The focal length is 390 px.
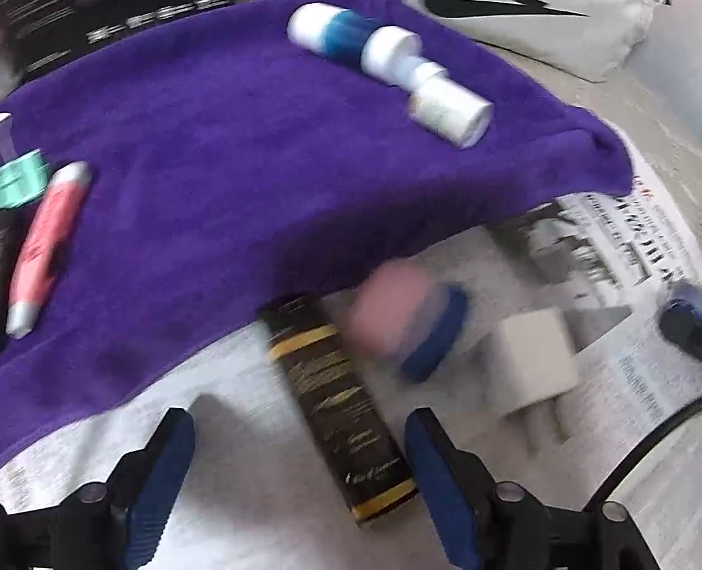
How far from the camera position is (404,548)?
0.321ft

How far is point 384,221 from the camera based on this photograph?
12.0 cm

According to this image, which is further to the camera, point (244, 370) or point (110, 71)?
point (110, 71)

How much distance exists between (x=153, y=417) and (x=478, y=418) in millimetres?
110

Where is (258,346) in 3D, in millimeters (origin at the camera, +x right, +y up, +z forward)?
(-31, -21, 129)

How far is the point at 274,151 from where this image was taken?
6.75 inches

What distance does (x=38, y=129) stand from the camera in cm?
17.0

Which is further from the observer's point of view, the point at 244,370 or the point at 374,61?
the point at 374,61

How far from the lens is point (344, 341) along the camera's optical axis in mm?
132

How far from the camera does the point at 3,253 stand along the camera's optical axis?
0.401 ft

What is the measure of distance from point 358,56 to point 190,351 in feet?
0.59

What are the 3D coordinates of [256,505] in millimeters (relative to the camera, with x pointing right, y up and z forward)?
(-27, -67, 102)

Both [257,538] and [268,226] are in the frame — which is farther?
[268,226]

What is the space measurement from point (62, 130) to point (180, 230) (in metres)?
0.14

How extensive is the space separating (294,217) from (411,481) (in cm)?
10.5

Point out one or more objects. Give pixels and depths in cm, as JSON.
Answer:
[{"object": "green clip", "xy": [9, 183], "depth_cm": 13.9}, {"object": "white plug", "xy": [535, 370], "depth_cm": 10.8}, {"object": "purple towel", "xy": [203, 179], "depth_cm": 15.9}, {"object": "dark tube", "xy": [341, 414], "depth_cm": 10.9}, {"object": "pink pen", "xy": [48, 249], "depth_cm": 12.5}]

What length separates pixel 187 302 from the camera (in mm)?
100

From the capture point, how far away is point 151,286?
13.0 centimetres
